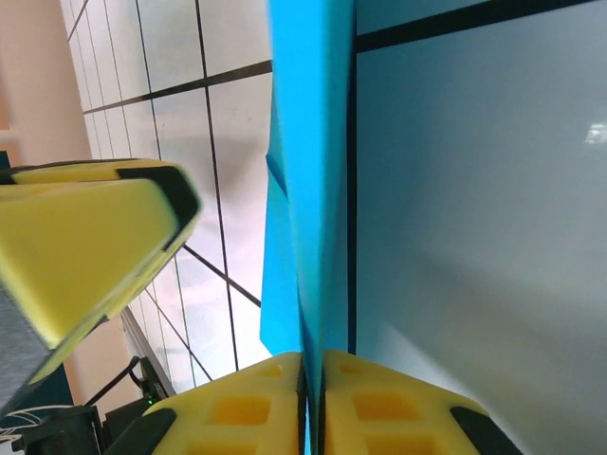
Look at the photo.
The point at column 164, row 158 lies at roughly 0.26 meters from the camera.
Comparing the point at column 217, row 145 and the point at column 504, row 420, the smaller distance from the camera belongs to the point at column 504, row 420.
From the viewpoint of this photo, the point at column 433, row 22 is 0.08 meters away.
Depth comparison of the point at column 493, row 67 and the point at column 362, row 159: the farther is the point at column 362, row 159.
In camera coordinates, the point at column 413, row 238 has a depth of 0.09 meters.
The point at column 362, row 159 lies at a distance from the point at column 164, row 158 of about 0.19 meters.
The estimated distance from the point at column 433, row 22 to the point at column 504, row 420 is 0.09 meters.
